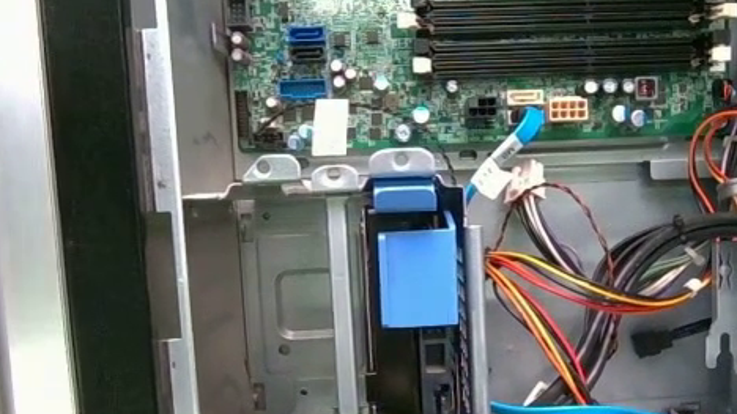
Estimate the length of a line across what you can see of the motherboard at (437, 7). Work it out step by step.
Physical size ≈ 23.2 cm
Edge pixels: (225, 7), (723, 7)
Size in the image = 723 − 225 = 498 px
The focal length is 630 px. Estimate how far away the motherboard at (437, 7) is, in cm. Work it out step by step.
Distance from the camera = focal length × physical size / size in the image = 630 × 23.2 / 498 = 29.3 cm
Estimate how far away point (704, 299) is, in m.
0.329
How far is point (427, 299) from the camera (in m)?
0.169
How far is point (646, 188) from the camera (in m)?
0.323
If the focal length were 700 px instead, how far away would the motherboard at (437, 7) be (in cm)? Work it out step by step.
Distance from the camera = focal length × physical size / size in the image = 700 × 23.2 / 498 = 32.6 cm
